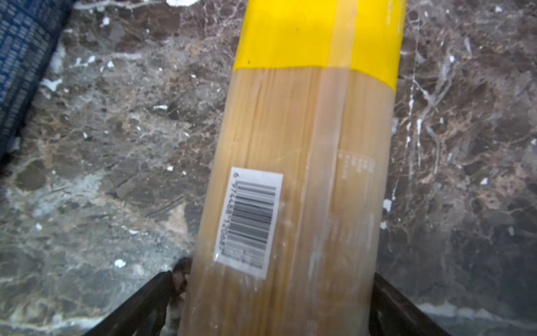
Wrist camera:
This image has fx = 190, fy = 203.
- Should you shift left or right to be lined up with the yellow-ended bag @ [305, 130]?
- right
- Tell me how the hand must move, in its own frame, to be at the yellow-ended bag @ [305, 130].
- right 1.8 cm; up 6.7 cm; forward 1.6 cm
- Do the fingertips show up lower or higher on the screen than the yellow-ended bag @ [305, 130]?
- lower
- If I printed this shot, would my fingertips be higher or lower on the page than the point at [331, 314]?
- higher
